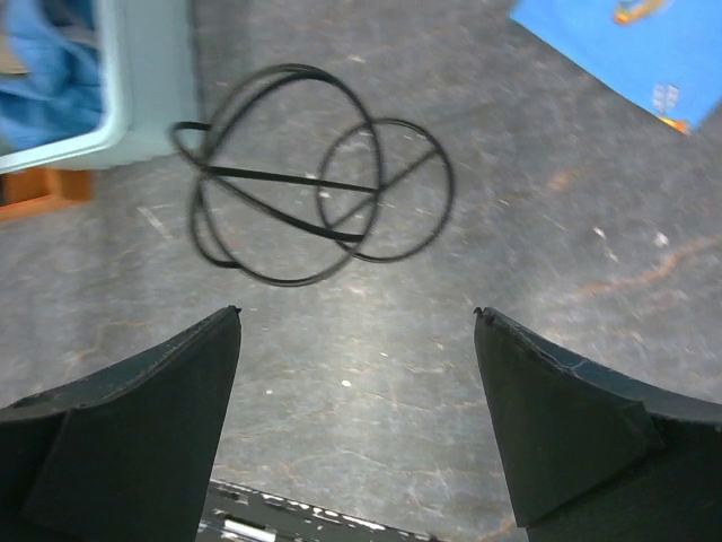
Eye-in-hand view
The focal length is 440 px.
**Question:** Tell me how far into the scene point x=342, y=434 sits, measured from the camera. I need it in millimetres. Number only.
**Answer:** 483

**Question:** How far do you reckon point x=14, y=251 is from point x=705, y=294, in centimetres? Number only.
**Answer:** 84.6

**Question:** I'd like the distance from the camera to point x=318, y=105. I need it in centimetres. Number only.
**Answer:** 46.6

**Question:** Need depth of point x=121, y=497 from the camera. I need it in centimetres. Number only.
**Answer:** 7.6

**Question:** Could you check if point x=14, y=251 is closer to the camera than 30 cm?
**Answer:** Nope

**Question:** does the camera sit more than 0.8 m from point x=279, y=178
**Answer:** Nope

